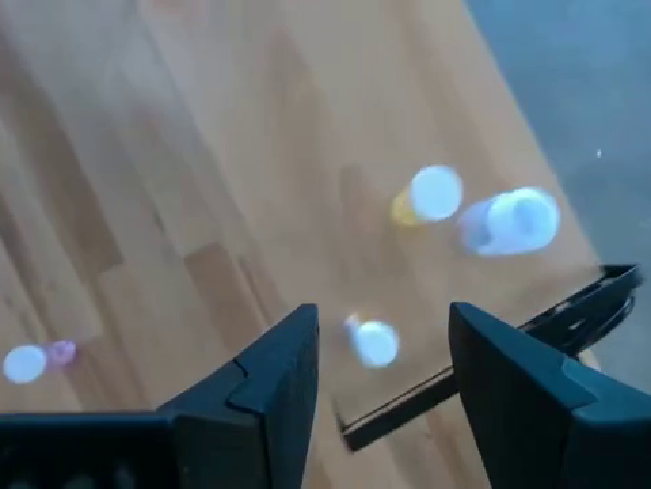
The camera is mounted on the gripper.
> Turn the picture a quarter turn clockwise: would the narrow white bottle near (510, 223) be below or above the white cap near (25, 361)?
below
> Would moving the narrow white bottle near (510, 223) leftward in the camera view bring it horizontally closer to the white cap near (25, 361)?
yes
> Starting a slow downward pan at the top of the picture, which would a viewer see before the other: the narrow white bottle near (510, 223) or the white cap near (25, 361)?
the narrow white bottle
